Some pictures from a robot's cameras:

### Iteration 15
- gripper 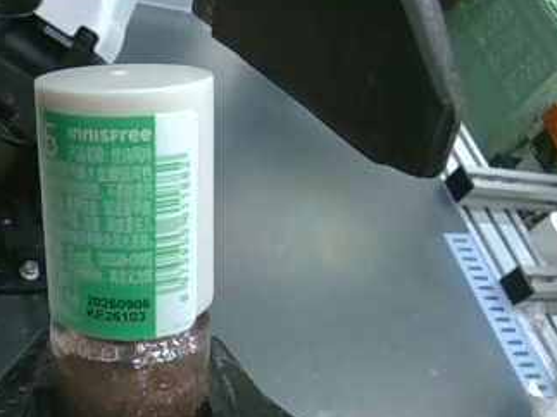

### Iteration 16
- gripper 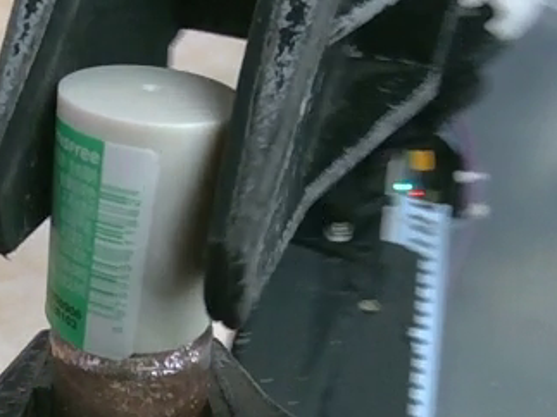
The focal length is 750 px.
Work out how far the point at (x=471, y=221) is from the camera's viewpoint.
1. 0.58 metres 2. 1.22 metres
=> 1.
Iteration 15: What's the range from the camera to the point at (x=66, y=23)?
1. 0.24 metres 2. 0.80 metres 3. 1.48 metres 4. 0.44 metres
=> 4.
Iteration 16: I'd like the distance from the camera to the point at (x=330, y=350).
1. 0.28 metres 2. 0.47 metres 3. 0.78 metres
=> 2.
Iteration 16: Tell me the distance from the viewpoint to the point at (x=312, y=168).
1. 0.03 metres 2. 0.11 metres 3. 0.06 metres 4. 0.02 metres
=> 2.
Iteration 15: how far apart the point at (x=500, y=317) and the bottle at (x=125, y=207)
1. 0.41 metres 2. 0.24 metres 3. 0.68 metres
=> 3.
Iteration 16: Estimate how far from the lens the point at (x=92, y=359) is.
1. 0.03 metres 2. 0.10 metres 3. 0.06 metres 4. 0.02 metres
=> 2.
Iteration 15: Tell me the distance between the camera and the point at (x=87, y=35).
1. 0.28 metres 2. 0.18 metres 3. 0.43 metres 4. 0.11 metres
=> 3.
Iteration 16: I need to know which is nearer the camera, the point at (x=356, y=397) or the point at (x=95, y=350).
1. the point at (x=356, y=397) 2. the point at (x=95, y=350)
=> 2.
